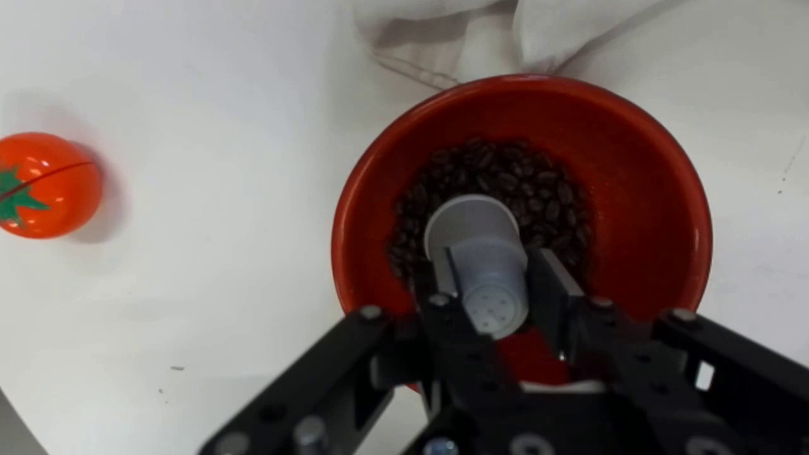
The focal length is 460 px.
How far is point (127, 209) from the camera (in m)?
0.286
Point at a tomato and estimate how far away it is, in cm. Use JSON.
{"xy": [50, 186], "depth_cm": 24.2}
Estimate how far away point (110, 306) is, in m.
0.311
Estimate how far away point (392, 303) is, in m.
0.247
